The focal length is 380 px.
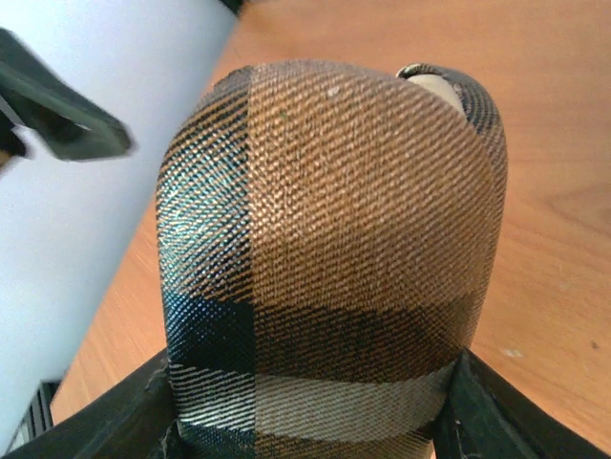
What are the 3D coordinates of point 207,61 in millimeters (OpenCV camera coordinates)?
(-168, -285, 638)

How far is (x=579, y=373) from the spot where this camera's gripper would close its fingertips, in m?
0.158

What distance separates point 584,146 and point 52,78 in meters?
0.268

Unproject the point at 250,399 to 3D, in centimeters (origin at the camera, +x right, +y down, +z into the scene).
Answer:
(-1.1, 3.4, 7.4)

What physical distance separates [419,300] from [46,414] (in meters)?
0.717

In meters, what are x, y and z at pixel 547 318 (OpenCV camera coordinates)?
(0.126, 0.047, 0.192)

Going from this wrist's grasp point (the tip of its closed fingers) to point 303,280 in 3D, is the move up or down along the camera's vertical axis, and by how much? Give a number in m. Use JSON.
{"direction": "up", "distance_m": 0.023}

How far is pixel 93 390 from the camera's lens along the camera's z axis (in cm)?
50.3

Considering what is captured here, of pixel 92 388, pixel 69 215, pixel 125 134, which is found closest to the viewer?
pixel 125 134

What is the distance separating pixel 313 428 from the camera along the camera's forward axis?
0.077 metres

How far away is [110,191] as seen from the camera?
23.91 inches

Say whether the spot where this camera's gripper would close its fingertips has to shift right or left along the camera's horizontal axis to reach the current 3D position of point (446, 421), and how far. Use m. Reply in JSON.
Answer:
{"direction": "right", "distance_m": 0.032}

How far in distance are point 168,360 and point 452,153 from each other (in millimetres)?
69

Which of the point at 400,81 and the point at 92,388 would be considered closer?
the point at 400,81

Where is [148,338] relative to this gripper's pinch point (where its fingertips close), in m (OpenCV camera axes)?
(-0.190, 0.101, 0.351)

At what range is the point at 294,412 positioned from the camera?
0.075m

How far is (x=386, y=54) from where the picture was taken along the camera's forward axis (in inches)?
12.95

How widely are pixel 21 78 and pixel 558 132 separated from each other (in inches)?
10.79

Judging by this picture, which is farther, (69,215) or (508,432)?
(69,215)

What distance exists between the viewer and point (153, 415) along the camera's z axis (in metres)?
0.075

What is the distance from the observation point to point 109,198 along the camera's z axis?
0.609 meters

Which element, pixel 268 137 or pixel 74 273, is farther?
pixel 74 273

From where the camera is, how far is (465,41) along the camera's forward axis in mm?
277

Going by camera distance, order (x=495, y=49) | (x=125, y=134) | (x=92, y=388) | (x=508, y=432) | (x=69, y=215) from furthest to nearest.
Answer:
(x=69, y=215) → (x=92, y=388) → (x=495, y=49) → (x=125, y=134) → (x=508, y=432)

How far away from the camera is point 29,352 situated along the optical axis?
608mm

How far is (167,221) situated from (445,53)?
0.948ft

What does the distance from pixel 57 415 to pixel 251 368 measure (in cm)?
65.3
